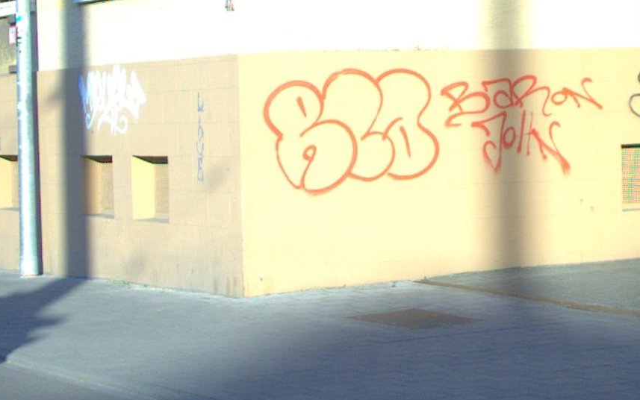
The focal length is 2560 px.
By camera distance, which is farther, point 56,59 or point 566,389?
point 56,59

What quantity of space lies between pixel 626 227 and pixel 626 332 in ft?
18.7

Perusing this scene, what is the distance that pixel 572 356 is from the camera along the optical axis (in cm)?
1624

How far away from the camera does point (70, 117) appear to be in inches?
1067

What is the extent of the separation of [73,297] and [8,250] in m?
6.28

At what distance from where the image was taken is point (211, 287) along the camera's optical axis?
2307 cm

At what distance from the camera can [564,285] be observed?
69.6 feet

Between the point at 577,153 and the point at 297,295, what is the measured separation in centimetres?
314

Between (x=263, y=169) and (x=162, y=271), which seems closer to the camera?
(x=263, y=169)

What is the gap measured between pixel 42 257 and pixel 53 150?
1.76m

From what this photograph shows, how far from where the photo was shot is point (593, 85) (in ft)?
76.2

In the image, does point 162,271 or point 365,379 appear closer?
point 365,379

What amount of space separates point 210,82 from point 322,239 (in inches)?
77.0

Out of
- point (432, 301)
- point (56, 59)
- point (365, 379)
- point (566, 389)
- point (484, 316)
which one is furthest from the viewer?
point (56, 59)

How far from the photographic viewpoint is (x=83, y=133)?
26.6 metres

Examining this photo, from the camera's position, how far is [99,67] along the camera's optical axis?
26.1 m

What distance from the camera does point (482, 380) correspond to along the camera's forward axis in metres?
15.4

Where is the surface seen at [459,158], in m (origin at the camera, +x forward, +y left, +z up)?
(22.71, -1.24, 0.36)

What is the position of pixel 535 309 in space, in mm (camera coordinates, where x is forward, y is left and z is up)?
(19596, -1654, -836)

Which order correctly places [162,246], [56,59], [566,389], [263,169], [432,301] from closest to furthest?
[566,389]
[432,301]
[263,169]
[162,246]
[56,59]

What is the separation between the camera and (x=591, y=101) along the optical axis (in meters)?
23.2

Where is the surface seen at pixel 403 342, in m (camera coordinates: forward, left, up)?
(17.93, -0.59, -0.99)

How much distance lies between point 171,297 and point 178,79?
244cm
